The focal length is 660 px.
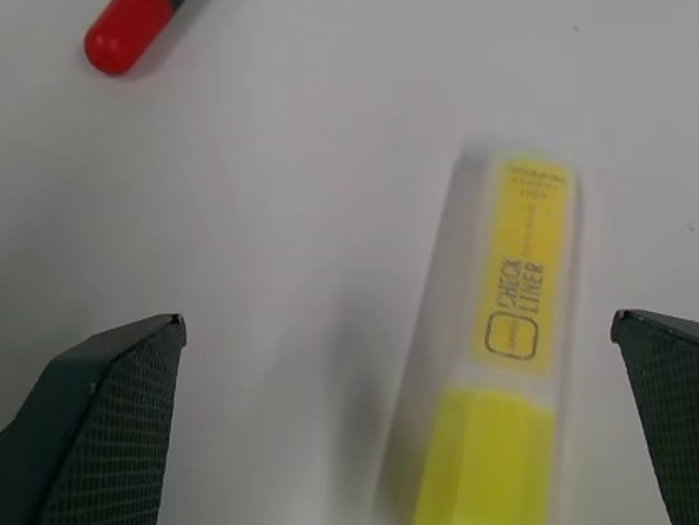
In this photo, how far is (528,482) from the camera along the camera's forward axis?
5.28 inches

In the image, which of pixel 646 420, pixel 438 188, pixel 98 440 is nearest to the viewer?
pixel 98 440

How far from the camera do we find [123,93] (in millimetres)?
204

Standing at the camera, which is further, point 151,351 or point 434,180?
point 434,180

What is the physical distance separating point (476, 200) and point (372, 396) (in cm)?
6.8

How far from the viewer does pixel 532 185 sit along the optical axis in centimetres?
17.9

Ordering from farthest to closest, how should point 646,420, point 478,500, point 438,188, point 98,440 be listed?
point 438,188 → point 478,500 → point 646,420 → point 98,440

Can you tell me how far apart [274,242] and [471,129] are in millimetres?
73

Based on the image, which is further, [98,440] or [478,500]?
[478,500]

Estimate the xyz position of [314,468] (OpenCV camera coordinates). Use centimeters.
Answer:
(-0.8, 4.5, 14.4)

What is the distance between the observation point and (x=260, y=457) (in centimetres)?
14.5

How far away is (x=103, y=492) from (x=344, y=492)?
0.08 meters

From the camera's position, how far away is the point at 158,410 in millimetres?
87

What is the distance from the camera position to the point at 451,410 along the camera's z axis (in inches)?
5.70

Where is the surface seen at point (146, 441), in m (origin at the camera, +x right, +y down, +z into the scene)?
(-0.025, 0.022, 0.081)

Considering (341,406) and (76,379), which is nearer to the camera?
(76,379)

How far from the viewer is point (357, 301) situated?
0.17 m

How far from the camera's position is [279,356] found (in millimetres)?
160

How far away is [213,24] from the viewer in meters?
0.22

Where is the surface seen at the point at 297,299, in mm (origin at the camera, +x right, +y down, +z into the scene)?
(-13, 10, 169)

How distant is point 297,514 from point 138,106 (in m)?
0.13

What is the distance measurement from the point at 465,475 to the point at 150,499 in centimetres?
7.3
